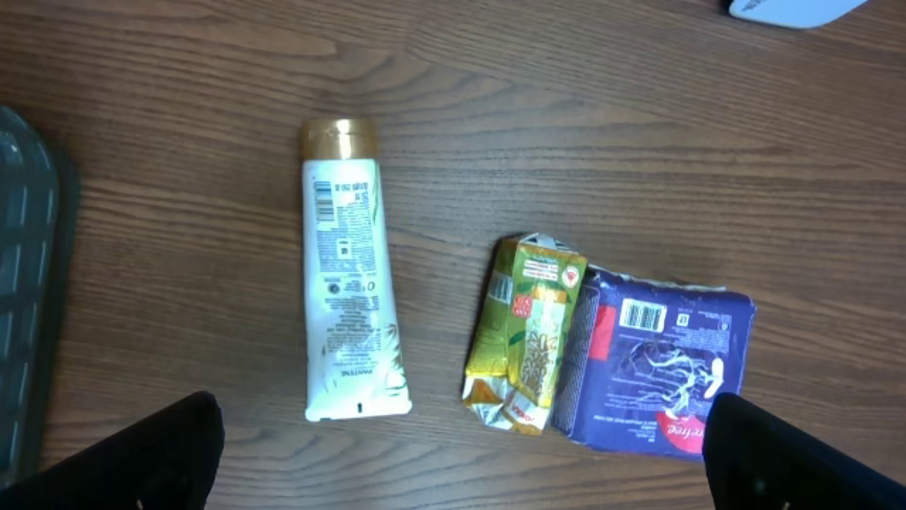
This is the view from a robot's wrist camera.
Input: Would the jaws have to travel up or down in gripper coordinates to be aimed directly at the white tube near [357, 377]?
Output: down
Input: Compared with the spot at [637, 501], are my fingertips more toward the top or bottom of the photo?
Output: top
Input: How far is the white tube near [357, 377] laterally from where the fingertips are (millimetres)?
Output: 68 millimetres left
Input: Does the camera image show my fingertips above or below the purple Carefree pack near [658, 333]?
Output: below
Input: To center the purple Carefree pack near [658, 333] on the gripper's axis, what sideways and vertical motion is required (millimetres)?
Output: 141 millimetres right; 114 millimetres down
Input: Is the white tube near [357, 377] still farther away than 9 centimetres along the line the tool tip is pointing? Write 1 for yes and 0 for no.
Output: 1
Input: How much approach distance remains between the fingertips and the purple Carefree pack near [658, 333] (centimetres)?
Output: 19.0 centimetres
